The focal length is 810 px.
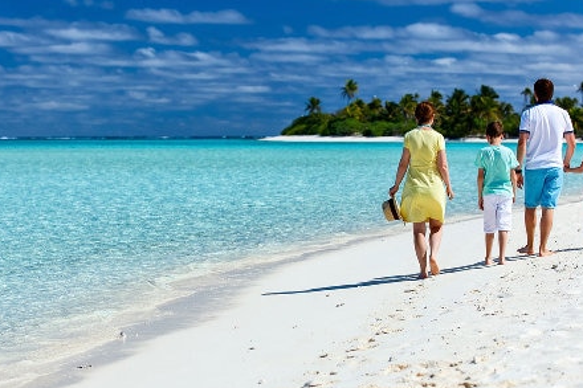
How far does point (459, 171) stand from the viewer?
48422 millimetres

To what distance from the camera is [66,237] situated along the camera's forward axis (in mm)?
16592

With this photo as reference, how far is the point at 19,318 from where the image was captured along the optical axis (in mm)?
9414

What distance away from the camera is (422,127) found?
9577 mm

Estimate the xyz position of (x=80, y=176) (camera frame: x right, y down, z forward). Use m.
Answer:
(-11.45, -0.94, 43.61)

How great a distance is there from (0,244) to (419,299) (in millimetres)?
9965

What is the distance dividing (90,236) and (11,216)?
18.3 feet

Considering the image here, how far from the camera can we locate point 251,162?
226 ft

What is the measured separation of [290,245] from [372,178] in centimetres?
2497

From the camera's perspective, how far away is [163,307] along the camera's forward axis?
388 inches

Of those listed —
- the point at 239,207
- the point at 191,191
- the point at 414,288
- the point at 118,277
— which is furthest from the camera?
the point at 191,191

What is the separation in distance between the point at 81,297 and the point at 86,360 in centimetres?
326

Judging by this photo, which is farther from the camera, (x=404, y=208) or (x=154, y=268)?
(x=154, y=268)

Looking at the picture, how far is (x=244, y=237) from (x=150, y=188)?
16.3 m

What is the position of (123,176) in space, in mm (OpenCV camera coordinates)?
(-8886, -915, 42764)

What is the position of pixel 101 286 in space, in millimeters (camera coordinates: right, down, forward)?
(-2689, 1311, 11353)

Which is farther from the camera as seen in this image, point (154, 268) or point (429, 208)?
point (154, 268)

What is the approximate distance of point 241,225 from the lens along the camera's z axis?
18703mm

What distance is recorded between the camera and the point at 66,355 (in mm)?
7743

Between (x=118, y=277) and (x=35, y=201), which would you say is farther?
(x=35, y=201)

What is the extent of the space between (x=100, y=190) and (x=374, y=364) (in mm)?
26939

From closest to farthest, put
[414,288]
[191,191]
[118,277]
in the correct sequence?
[414,288]
[118,277]
[191,191]

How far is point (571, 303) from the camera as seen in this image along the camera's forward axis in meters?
7.33
